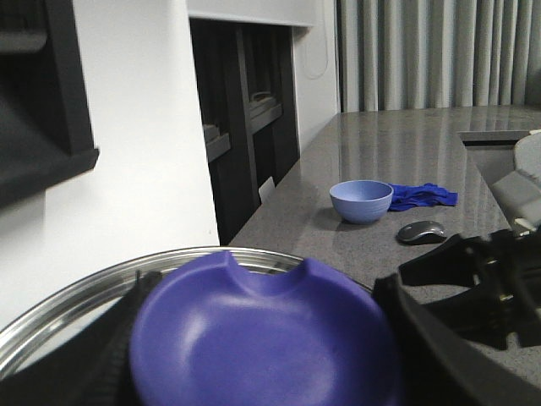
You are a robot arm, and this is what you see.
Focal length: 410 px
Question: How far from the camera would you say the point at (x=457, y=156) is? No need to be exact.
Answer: 1.45 metres

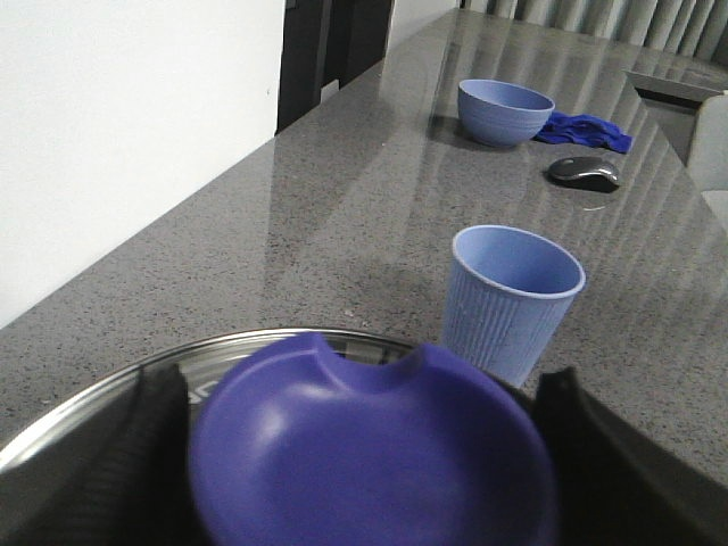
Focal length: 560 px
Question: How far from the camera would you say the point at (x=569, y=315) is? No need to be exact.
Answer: 0.50 metres

